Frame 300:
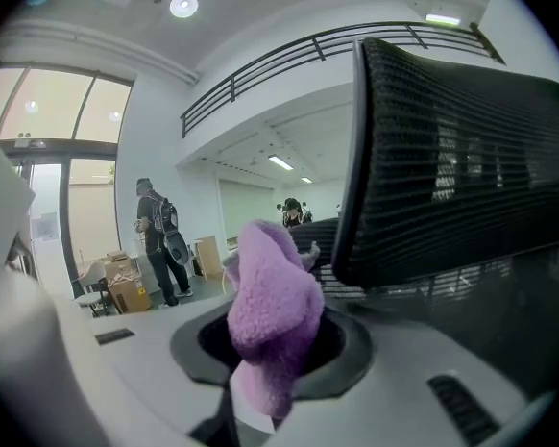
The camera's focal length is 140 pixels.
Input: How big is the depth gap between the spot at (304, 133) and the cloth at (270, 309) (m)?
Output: 2.32m
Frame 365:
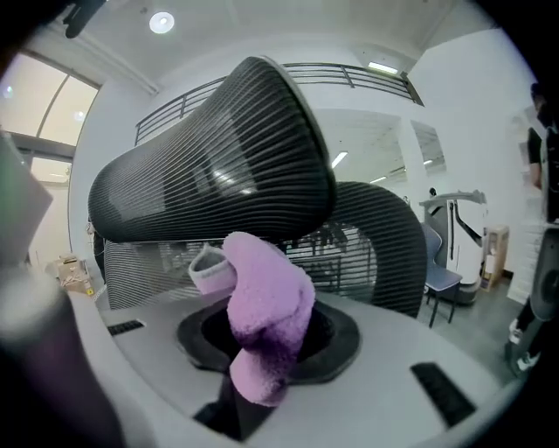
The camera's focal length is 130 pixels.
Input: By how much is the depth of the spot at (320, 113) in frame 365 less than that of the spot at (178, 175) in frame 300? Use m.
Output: 1.03m
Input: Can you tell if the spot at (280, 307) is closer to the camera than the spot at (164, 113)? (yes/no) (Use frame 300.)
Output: yes
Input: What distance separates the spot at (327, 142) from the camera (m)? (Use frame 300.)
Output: 2.79m
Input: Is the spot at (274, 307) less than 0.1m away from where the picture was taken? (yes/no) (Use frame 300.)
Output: yes
